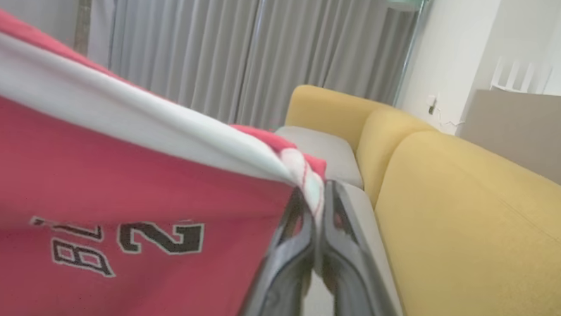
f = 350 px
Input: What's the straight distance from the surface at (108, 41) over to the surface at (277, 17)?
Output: 1.73 m
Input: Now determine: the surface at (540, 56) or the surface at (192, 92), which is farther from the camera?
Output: the surface at (192, 92)
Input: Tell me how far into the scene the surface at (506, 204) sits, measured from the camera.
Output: 0.56 m
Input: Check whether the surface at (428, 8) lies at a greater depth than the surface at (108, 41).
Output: nope
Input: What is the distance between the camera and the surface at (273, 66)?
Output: 3.60 m
